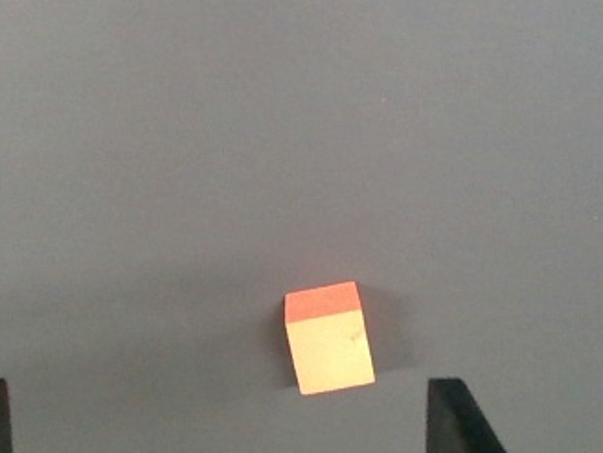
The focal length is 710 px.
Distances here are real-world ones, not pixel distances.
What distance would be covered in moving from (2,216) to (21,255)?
0.123 feet

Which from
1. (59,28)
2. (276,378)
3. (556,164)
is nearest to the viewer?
(59,28)

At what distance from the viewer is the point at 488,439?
127 mm

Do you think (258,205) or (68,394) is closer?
(258,205)

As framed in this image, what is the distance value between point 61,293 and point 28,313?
0.121ft

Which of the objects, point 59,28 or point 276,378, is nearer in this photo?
point 59,28

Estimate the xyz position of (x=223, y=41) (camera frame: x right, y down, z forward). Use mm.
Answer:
(-63, -149, 561)

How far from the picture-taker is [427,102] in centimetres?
58.0

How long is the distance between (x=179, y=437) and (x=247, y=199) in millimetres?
233

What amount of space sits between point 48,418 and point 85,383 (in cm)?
5.1

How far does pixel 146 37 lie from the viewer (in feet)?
1.833

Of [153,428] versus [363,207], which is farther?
[153,428]

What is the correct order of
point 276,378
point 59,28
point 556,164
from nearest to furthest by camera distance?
point 59,28 < point 556,164 < point 276,378

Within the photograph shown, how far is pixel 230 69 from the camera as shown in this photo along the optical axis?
0.568m

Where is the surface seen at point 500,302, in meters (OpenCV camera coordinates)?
(0.170, 0.064, 0.633)

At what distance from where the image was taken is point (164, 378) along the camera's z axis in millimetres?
648

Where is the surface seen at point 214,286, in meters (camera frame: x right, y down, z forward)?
(-0.077, 0.051, 0.623)

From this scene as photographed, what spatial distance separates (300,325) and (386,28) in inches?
9.64

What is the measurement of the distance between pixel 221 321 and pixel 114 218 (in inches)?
5.11

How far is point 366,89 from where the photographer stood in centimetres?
57.6

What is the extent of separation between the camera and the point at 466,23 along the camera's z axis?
1.844 ft

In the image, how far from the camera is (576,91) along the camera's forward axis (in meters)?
0.580

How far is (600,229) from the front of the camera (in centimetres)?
61.5
